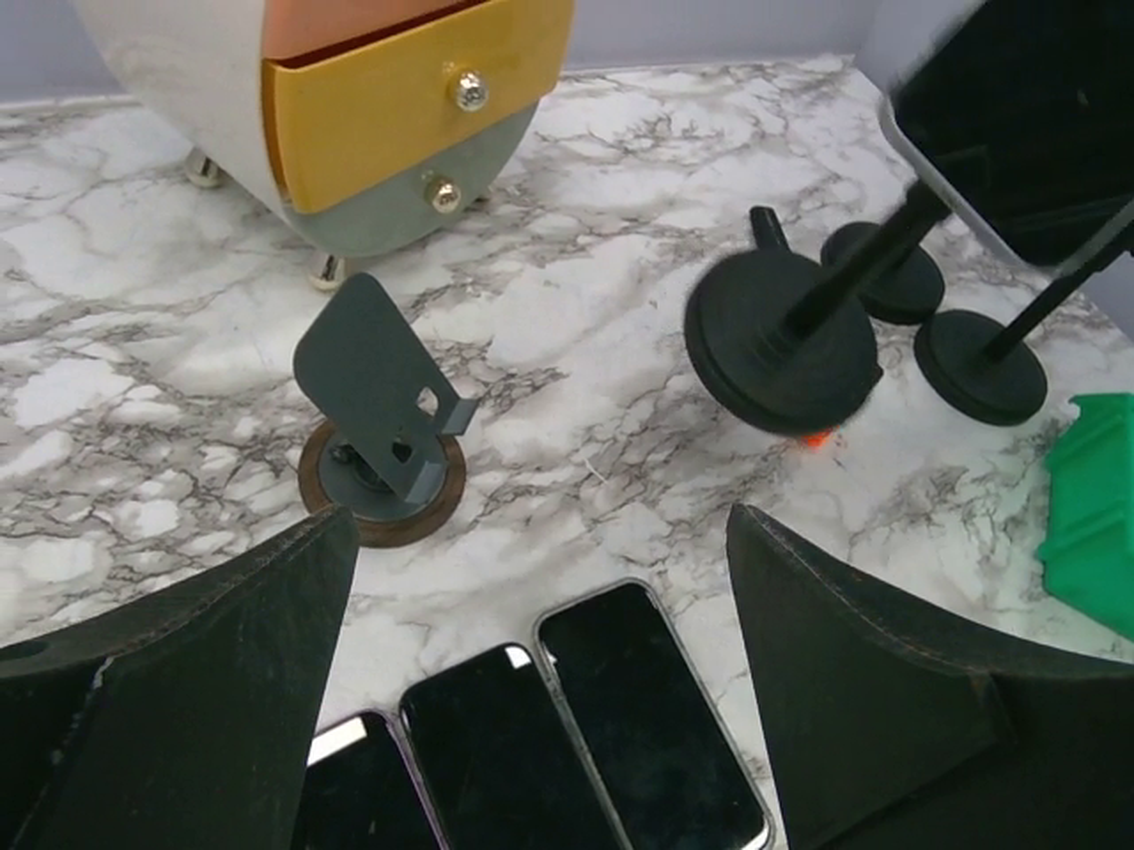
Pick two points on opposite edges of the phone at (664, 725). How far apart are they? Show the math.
True size: about 7.0 cm
Endpoints: (593, 759), (712, 704)
Apparent size = sqrt((712 - 593)^2 + (759 - 704)^2) = 131 px
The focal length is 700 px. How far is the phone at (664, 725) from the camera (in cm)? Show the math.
Depth = focal length * true size / apparent size = 700 * 7.0 / 131 = 37.4 cm
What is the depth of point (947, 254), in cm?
65.8
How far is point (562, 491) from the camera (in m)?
0.426
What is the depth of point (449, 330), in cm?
47.1
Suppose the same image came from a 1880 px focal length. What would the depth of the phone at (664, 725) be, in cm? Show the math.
Depth = focal length * true size / apparent size = 1880 * 7.0 / 131 = 100.5 cm
